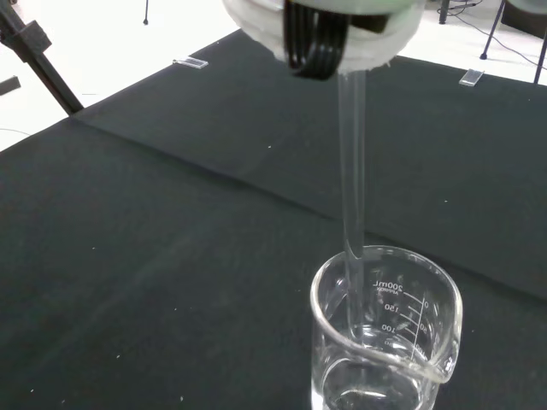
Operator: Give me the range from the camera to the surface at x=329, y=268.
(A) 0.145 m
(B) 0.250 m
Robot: (B)
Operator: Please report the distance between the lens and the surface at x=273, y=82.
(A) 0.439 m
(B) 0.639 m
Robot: (B)
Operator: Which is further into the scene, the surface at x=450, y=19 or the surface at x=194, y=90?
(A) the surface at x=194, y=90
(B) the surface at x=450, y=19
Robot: (B)
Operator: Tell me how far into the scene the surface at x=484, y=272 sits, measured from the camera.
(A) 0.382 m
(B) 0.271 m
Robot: (A)
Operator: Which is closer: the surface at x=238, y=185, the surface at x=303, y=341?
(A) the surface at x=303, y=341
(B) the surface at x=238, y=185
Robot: (A)
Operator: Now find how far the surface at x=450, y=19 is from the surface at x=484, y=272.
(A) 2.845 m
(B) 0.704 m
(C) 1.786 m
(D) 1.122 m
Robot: (A)
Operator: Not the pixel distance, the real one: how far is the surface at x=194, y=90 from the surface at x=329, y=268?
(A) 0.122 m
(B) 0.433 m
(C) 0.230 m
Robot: (B)
